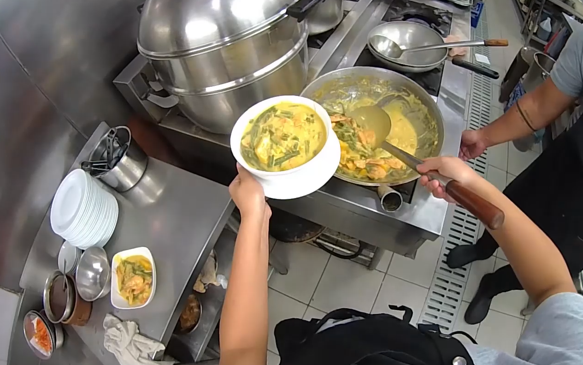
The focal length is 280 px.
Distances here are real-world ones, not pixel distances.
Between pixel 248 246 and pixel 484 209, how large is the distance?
1.136 ft

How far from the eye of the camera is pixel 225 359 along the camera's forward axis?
0.341 m

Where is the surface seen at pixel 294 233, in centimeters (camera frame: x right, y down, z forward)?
(1.0, 23.0, 128.1)

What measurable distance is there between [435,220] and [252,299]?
0.466m

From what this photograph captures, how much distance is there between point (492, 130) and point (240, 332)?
0.843 metres

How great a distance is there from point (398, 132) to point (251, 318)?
582 millimetres

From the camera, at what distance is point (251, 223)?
447mm

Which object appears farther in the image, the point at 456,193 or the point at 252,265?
the point at 252,265

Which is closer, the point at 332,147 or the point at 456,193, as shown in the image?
the point at 456,193

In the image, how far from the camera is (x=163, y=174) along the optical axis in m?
0.775

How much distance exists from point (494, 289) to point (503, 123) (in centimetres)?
97.2

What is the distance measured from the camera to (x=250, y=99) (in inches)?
26.59

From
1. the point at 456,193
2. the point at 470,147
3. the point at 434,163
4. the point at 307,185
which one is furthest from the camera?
the point at 470,147

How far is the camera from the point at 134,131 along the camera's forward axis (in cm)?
90.2

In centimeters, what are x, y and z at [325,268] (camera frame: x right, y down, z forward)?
(17.2, 43.9, 139.5)

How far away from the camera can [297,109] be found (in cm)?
51.4

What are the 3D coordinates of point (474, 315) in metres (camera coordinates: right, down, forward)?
(0.914, 0.668, 1.100)

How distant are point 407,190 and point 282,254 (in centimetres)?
91.0

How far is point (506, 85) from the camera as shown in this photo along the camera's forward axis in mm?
1609

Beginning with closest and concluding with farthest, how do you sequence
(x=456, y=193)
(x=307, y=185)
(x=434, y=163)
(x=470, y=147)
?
(x=456, y=193), (x=434, y=163), (x=307, y=185), (x=470, y=147)

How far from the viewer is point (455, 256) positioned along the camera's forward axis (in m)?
1.293

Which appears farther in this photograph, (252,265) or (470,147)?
(470,147)

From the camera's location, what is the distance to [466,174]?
372 mm
